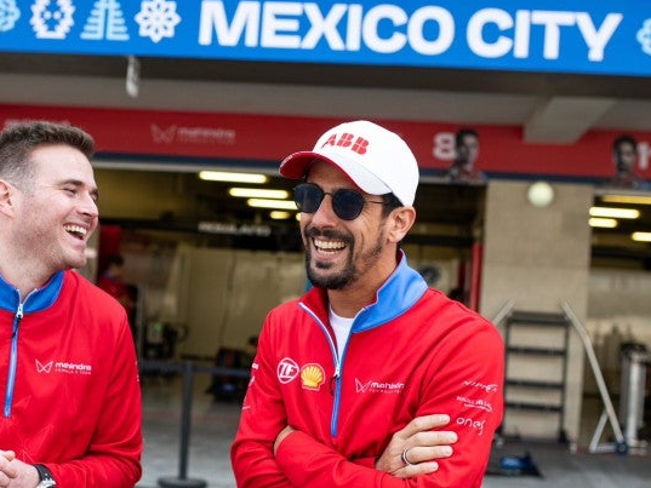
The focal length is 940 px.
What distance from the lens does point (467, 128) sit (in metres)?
10.7

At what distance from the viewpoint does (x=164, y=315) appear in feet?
52.7

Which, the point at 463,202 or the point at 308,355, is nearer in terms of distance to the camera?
the point at 308,355

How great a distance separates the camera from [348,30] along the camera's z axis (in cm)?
755

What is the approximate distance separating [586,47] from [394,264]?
5612 mm

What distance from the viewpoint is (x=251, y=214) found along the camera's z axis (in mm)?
16319

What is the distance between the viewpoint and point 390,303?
7.30 ft

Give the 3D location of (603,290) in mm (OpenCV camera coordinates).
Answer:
(5053, 841, 17309)

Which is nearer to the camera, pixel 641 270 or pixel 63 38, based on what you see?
pixel 63 38

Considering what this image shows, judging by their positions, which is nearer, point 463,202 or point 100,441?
point 100,441

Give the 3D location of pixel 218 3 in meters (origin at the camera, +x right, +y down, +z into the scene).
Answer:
(-0.87, -1.96, 7.67)

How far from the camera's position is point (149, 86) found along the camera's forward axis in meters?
9.90

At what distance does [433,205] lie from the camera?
47.7 ft

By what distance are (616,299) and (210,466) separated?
11.1 metres

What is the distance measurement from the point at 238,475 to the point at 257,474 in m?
0.08

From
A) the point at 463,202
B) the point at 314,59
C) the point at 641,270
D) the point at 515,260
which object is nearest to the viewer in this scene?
the point at 314,59

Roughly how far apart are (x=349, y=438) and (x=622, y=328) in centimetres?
1605

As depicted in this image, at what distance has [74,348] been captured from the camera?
2.23 metres

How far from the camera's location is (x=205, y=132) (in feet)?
36.5

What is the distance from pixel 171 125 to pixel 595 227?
8.98 meters

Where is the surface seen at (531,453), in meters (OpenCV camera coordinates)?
(2.18, 2.22, 10.02)

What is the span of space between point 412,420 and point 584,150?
30.4ft

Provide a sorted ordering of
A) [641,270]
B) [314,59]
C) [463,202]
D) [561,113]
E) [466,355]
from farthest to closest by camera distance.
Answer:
1. [641,270]
2. [463,202]
3. [561,113]
4. [314,59]
5. [466,355]
